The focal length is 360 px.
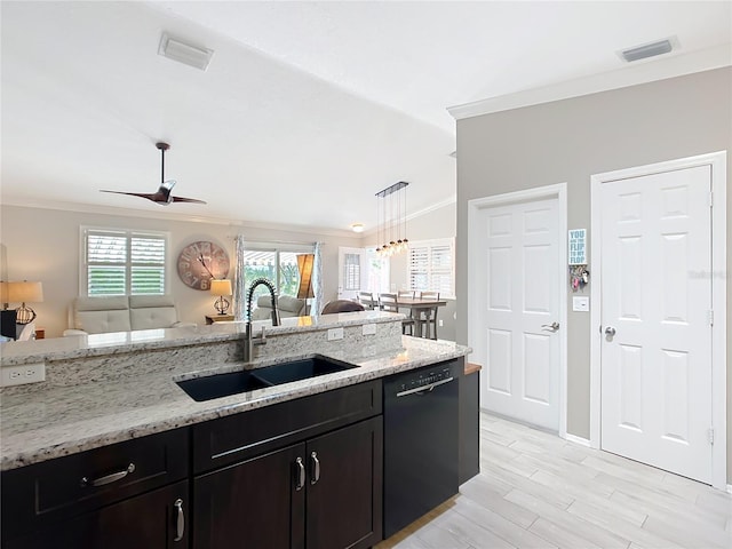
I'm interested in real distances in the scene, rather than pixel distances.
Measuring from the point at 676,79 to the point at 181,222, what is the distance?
670 cm

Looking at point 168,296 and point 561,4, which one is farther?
point 168,296

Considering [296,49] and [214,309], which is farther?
[214,309]

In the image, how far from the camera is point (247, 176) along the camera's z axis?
17.0 ft

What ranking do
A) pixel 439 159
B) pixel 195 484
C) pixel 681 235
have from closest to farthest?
1. pixel 195 484
2. pixel 681 235
3. pixel 439 159

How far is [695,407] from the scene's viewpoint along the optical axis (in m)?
2.39

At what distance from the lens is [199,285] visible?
6.55m

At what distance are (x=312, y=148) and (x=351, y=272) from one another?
4.39m

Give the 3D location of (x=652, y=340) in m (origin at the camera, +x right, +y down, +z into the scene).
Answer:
(2.02, 0.46, 2.55)

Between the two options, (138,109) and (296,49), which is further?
(138,109)

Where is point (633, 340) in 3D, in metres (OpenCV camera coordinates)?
(1.95, 0.48, 2.64)

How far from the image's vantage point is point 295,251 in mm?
7852

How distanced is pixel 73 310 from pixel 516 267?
6106 mm

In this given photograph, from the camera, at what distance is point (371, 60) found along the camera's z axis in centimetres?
274

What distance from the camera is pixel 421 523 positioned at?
1981mm

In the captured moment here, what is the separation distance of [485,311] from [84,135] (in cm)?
443

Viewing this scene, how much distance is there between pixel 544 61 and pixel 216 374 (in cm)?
298

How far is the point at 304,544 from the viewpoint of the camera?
1.43 metres

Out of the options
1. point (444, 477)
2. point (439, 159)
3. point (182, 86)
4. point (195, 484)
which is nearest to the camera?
point (195, 484)

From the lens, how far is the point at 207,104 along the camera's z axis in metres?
3.41

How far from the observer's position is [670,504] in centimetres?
213

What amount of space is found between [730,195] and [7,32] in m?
4.78

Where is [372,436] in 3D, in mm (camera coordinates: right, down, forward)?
(29, 737, 1646)
